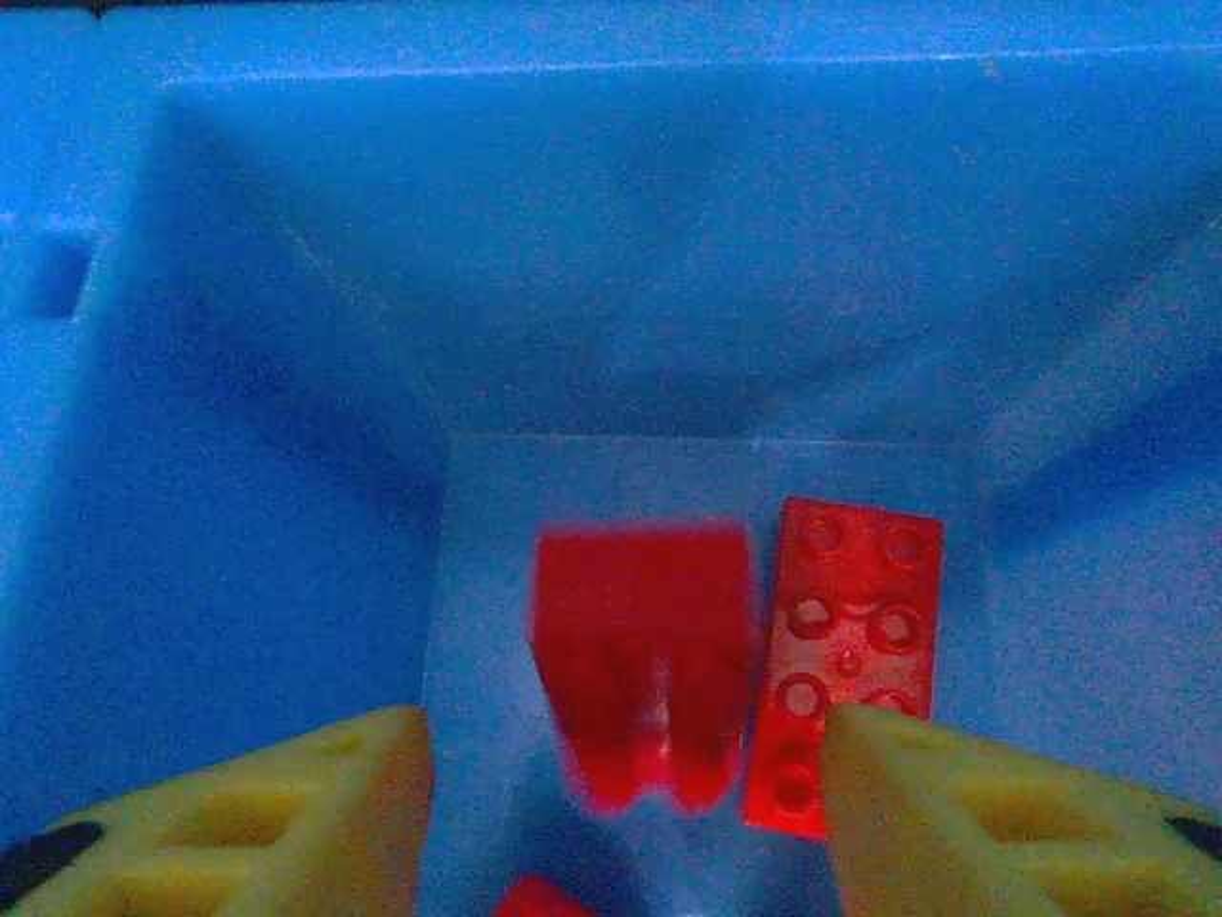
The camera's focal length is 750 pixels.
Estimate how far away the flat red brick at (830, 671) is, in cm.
14.2
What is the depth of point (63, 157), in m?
0.083
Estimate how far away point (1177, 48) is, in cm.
7.5
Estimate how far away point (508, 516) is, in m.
0.177
